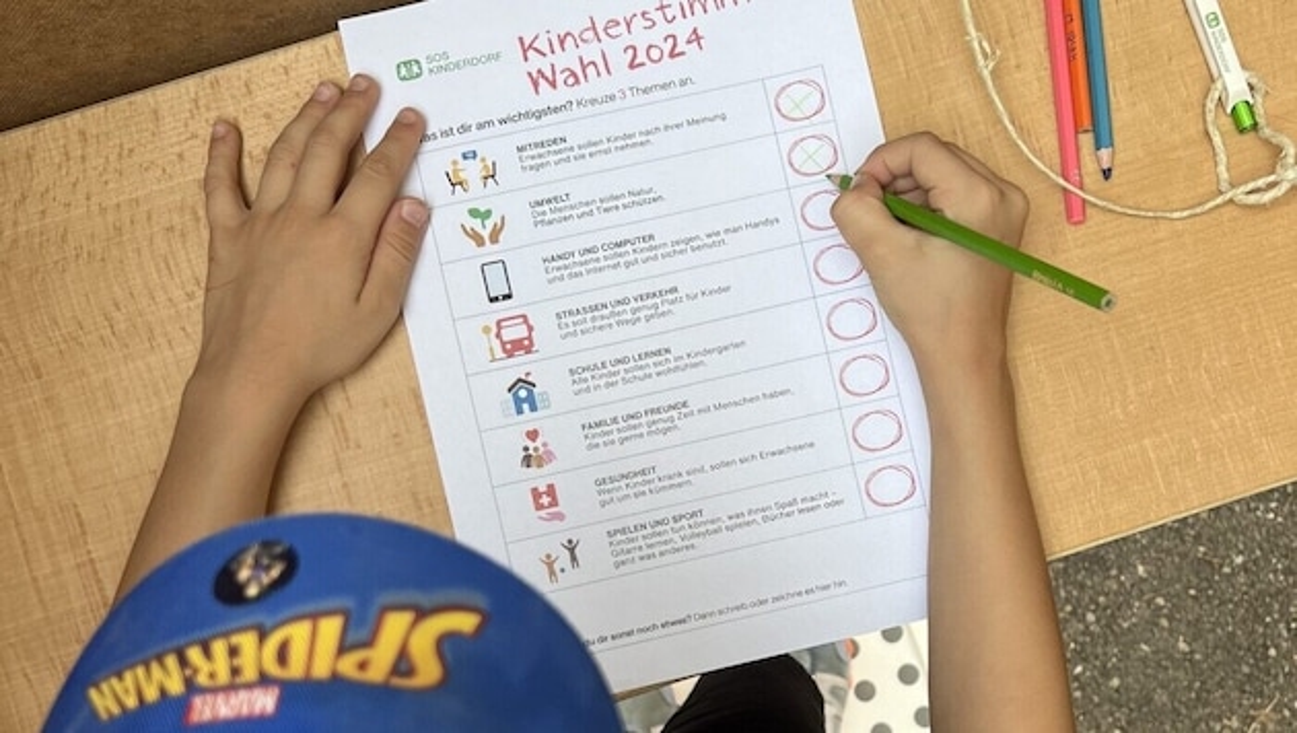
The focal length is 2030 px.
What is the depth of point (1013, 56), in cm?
93.5
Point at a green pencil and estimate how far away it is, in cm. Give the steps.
Location: (991, 250)
Endpoints: (828, 176), (1114, 305)
Size in pixels = sqrt((1114 - 828)**2 + (305 - 176)**2) = 314 px
Physical size ~ 13.5 cm
Depth = focal length * physical size / size in pixels = 2030 * 13.5 / 314 = 87.3 cm
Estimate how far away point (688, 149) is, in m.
0.925
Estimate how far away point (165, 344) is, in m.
0.933
